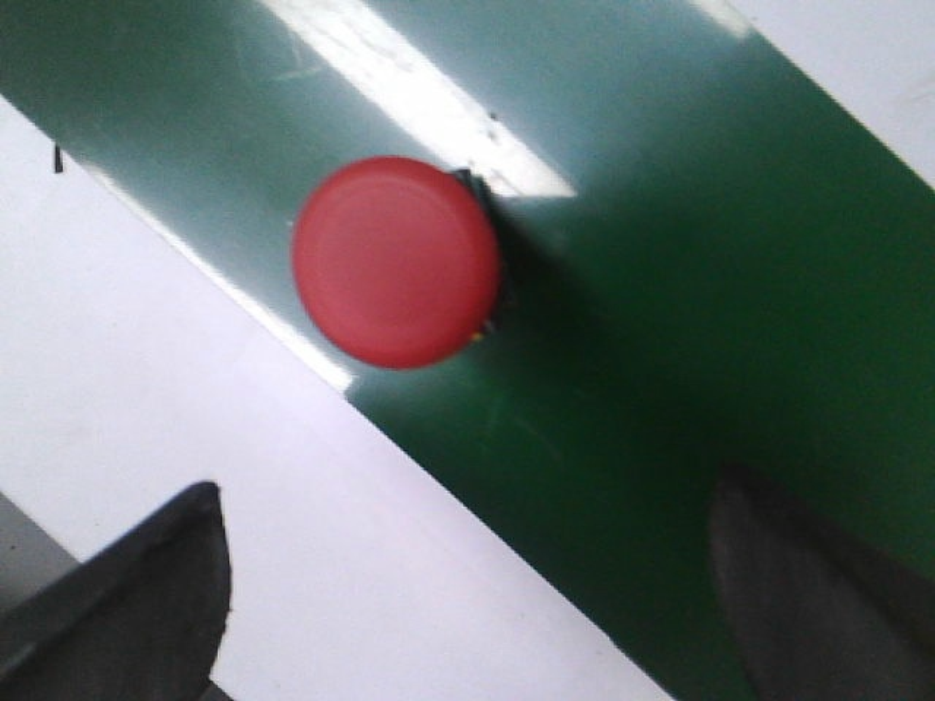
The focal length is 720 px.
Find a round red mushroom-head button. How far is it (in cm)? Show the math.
Pixel: (395, 247)
Edges: (395, 156), (395, 367)
Apparent span = 367 - 156 = 211 px
Actual span ~ 4.0 cm
Depth = focal length * actual span / apparent span = 720 * 4.0 / 211 = 13.6 cm
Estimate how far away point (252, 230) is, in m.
0.206
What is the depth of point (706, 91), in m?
0.186
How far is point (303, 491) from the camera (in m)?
0.294
